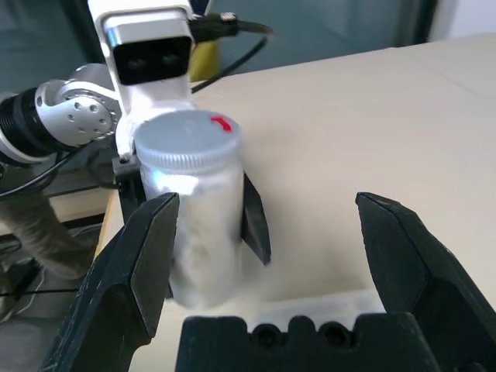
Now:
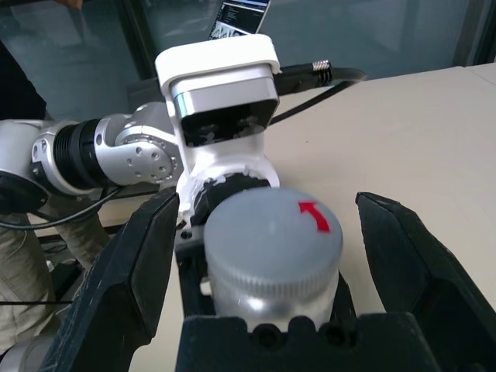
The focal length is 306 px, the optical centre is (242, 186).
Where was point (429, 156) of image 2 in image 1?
[366, 122]
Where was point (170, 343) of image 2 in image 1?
hidden
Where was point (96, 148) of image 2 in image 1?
[38, 110]
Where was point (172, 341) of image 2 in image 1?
hidden
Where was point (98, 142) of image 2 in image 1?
[39, 104]
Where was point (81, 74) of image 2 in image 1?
[23, 61]
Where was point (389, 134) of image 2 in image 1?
[331, 105]
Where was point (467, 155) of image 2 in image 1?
[397, 119]
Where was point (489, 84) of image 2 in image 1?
[418, 59]
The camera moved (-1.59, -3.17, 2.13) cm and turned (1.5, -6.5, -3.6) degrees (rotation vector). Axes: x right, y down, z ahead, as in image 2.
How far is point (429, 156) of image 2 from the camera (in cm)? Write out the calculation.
Match in image 1: (366, 122)
Lens distortion: small
Corrected for the turn = (366, 122) rotated by (-1.5, 6.5, 3.6) degrees = (412, 136)
Shift in y = 136 − 156 = -20 px
Pixels from centre = 136 − 186 = -50 px
Depth = (focal length × move down − pixels from centre × move ahead) / shift = (306 × (-3.17) − (-50) × 2.13) / (-20) = (-970.02 − (-106.5)) / (-20) = -863.52 / (-20) = 43.2 cm
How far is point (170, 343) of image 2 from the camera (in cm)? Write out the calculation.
Match in image 1: hidden, so can't triangulate
Estimated depth ≈ 26.2 cm
